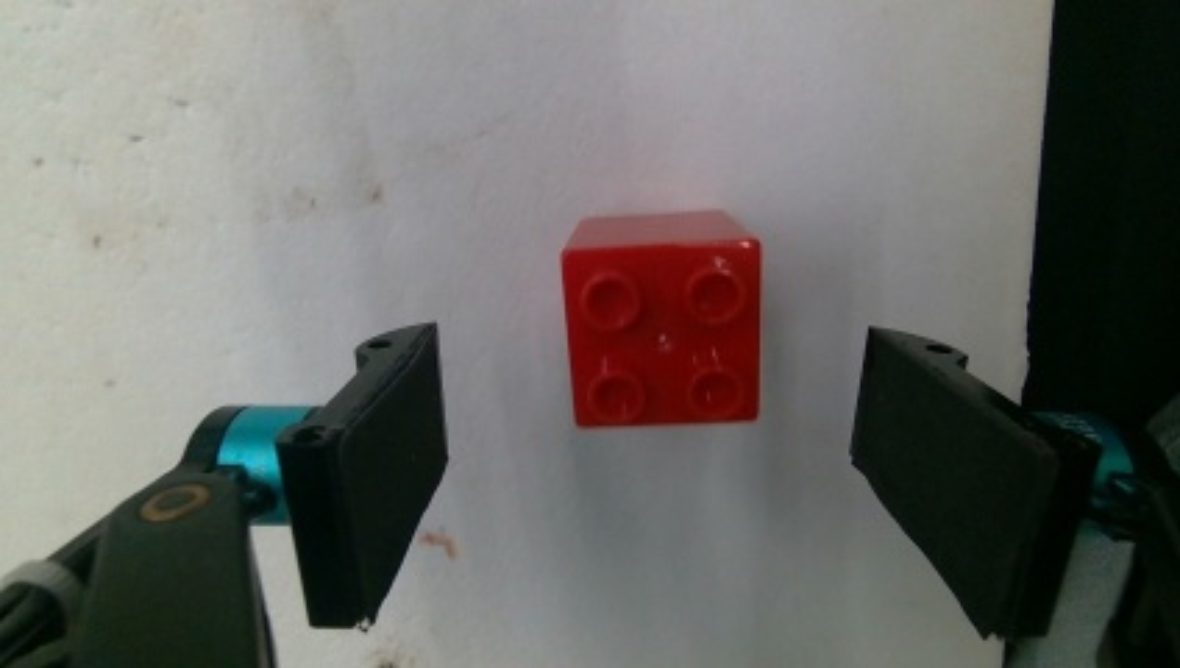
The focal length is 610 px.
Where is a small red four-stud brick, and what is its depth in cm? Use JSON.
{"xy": [663, 321], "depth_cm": 9.4}
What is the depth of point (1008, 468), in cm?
6.9
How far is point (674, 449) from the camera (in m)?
0.149
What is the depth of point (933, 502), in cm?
8.2
